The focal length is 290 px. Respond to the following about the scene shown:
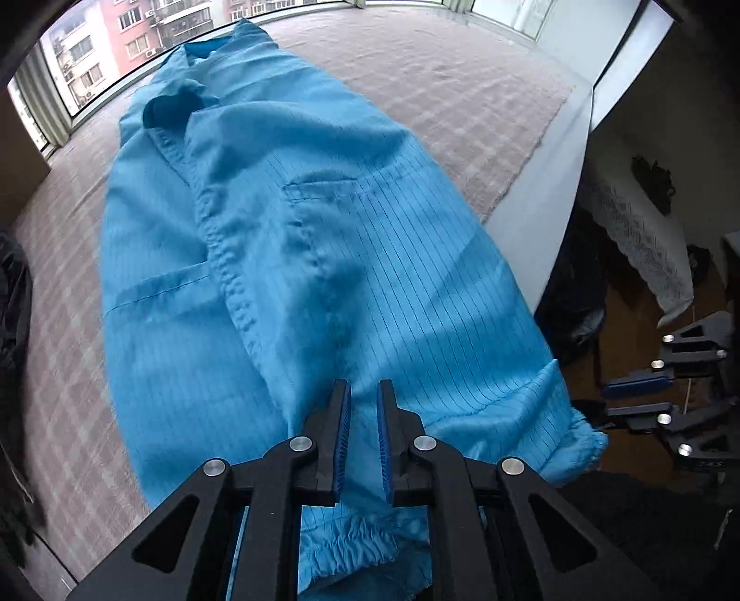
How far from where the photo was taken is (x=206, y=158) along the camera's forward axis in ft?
0.494

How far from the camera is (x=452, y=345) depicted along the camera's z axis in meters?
0.133

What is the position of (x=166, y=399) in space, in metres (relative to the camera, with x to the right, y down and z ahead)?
(-0.103, 0.045, 0.115)

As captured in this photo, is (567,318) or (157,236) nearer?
(157,236)

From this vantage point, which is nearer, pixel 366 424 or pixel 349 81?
pixel 366 424

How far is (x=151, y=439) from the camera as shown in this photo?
0.104 m

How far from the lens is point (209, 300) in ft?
0.459

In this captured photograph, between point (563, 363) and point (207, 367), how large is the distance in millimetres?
728

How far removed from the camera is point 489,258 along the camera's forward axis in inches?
5.86

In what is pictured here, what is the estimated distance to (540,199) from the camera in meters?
0.213

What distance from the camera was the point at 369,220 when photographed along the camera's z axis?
0.498 ft

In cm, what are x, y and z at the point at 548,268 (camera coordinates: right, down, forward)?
(14.1, -3.5, 18.7)

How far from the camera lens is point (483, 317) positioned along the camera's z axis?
137mm

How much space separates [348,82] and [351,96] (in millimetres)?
100

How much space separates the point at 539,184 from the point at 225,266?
0.278 metres

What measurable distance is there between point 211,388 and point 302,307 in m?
0.063

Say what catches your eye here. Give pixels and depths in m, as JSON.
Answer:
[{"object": "checked cloth", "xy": [463, 93], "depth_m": 0.268}, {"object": "pinstriped blue cotton garment", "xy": [287, 259], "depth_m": 0.130}]
